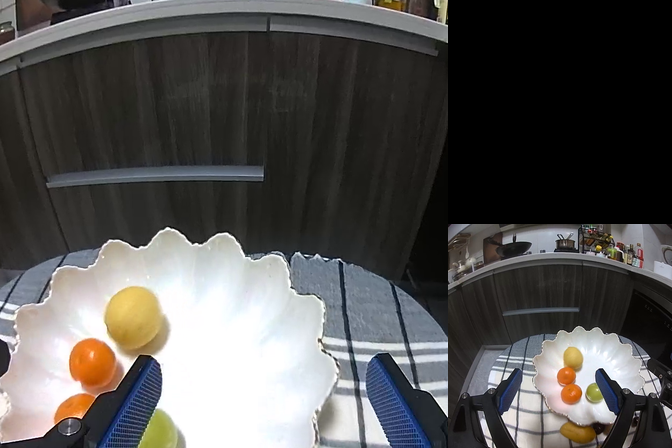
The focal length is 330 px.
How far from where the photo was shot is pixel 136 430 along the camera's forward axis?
0.09 meters

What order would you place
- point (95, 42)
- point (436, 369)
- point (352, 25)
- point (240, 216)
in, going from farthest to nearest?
1. point (240, 216)
2. point (95, 42)
3. point (352, 25)
4. point (436, 369)

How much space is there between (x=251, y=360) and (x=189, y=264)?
4.53 inches

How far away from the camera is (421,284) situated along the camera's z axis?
0.70 meters

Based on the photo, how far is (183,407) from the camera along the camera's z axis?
250 mm

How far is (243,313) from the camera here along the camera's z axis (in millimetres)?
307

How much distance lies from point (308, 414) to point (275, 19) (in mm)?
639

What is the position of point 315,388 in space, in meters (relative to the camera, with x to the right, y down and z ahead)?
(0.062, 0.115, 0.205)

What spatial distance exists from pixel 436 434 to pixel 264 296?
0.792ft

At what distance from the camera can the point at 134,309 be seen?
28.4 centimetres

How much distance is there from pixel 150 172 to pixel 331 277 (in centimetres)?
53.8

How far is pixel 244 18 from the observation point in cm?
55.9

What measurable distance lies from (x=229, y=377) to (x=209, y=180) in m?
0.55

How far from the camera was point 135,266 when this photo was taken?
33.6 centimetres

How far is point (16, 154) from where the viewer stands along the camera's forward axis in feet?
2.51

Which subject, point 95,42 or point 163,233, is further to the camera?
point 95,42

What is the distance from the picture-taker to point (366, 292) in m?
0.35

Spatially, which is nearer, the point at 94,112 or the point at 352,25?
the point at 352,25

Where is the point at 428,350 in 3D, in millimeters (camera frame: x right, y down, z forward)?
(206, 124, 272)

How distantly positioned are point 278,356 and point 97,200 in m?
0.70

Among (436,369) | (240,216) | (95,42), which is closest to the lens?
(436,369)

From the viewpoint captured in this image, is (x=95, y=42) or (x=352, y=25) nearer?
(x=352, y=25)

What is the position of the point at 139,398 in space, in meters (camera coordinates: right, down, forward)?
(-0.028, 0.053, 0.091)
